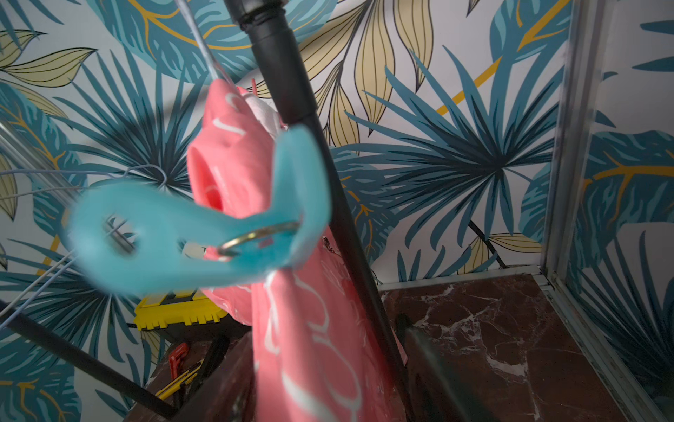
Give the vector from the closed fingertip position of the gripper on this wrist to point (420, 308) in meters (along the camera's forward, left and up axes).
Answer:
(0.512, -0.229, -0.190)

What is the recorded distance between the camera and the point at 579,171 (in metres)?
0.441

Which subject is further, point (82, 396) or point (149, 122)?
point (82, 396)

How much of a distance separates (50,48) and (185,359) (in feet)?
2.653

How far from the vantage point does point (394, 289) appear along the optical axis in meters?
0.693

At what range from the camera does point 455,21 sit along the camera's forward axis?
0.387 meters

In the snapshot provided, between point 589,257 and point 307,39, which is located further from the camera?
point 589,257

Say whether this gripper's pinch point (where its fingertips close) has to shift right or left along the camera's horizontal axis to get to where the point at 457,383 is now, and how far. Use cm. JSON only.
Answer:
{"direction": "right", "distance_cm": 3.3}

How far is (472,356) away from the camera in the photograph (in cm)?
49.0

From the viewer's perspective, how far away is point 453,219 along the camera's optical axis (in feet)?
1.906

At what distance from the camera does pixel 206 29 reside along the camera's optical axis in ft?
1.477

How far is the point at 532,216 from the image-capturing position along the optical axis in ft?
1.778

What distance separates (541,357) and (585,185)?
313 mm

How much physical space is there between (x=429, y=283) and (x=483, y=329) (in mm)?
163

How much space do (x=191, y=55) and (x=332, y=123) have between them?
308mm

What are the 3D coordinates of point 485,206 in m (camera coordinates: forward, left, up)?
(0.549, -0.359, 0.002)

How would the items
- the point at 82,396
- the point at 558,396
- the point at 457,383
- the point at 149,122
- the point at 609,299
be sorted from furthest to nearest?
1. the point at 82,396
2. the point at 149,122
3. the point at 609,299
4. the point at 558,396
5. the point at 457,383

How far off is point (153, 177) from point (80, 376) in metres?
0.546

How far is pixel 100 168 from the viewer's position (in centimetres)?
64.5

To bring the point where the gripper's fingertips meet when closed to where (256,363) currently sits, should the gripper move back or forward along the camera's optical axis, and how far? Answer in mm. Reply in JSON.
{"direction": "back", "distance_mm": 20}

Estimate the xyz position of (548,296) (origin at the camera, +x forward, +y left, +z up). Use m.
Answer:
(0.532, -0.489, -0.188)

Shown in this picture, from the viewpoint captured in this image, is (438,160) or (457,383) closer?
(457,383)

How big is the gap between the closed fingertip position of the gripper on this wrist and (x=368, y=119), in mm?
460

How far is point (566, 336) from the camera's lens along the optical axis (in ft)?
1.509

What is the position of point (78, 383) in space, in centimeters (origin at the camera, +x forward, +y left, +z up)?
(64.0, 68.4, -44.5)

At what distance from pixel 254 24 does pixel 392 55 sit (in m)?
0.373

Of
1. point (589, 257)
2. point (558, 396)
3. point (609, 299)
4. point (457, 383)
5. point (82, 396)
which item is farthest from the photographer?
point (82, 396)
